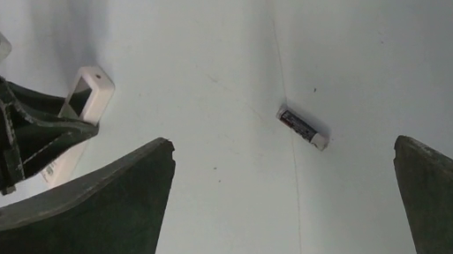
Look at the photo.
### How far forward along the approach axis does the battery sit relative to the gripper's fingertips? (Unit: centimeters)
Approximately 8.1 centimetres

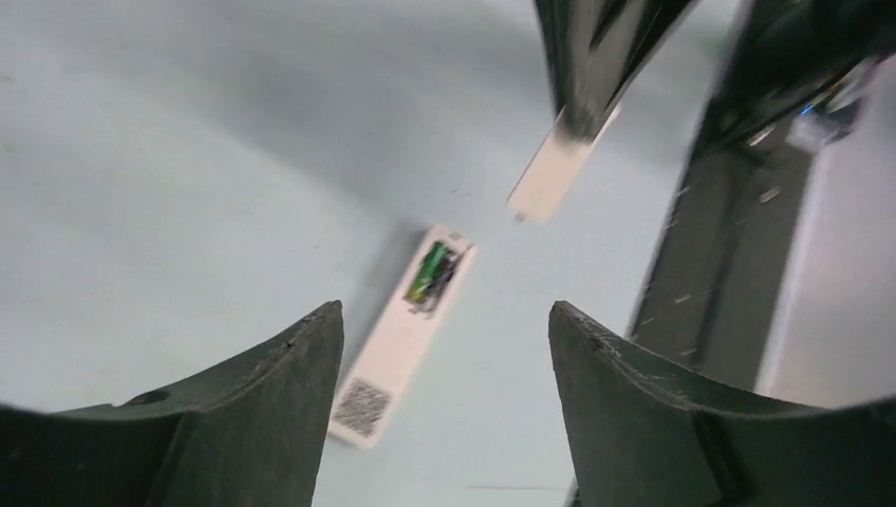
### How far forward along the approach axis does the QR label at column 359, row 414 sit relative to the gripper's fingertips? (Unit: centimeters)
Approximately 2.3 centimetres

